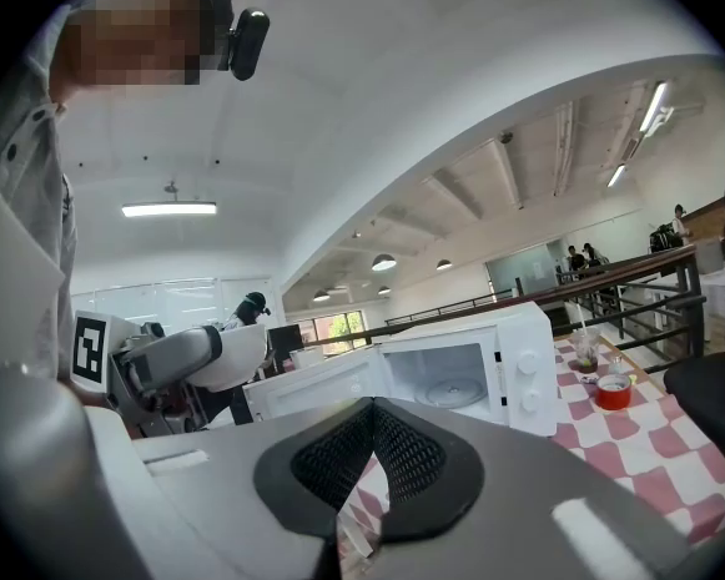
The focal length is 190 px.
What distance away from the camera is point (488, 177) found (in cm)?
389.9

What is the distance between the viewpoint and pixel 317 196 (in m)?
2.658

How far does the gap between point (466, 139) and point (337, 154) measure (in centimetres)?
172.2

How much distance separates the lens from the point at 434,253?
271.07 inches

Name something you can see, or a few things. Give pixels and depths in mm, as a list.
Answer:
- microwave [468,371]: 599 mm

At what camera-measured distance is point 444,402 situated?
0.494 meters

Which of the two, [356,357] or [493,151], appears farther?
[493,151]

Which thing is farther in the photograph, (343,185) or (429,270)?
(429,270)

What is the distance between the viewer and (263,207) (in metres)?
3.622

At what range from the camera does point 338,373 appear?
19.63 inches

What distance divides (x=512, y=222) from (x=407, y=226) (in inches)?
140.75

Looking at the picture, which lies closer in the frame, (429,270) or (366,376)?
(366,376)

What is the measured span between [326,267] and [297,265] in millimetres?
3456

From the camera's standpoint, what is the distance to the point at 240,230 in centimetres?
360.9

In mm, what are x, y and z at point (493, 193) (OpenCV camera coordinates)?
(3870, -2950, 4600)

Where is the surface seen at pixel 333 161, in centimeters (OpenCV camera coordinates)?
(-41.2, -177.1, 233.2)

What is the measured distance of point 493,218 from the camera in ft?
17.685

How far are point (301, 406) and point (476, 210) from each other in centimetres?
702.8
